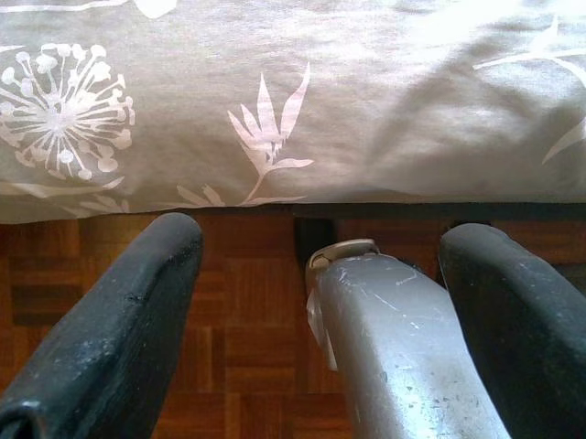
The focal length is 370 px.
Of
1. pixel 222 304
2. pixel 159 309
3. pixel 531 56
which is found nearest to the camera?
pixel 159 309

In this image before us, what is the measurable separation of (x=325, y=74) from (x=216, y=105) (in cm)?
6.3

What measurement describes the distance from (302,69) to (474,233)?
0.470 ft

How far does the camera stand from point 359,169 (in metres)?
0.219

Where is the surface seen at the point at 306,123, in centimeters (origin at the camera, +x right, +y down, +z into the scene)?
(0.7, -5.4, 20.8)

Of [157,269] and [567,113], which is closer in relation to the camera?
[157,269]

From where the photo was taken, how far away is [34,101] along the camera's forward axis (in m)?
0.206

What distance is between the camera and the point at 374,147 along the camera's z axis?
0.695 ft

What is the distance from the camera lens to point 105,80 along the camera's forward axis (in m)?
0.203

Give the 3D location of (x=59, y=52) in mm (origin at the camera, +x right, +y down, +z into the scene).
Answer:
(-129, -91, 200)

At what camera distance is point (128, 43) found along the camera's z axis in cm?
19.8

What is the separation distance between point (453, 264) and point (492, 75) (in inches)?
5.87

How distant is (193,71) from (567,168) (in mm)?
228

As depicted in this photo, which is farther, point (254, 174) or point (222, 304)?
point (222, 304)

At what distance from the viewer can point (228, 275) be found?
2.210 feet

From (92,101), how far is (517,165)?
251mm

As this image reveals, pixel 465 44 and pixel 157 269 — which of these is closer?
pixel 157 269

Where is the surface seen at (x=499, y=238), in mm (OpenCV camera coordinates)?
(48, 5, 85)

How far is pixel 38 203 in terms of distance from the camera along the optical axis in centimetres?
24.3

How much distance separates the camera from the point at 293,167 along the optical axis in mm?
221

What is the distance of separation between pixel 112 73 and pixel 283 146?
103 millimetres

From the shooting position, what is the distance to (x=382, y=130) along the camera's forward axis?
207 millimetres

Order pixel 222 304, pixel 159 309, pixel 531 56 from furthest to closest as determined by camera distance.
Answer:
pixel 222 304
pixel 531 56
pixel 159 309
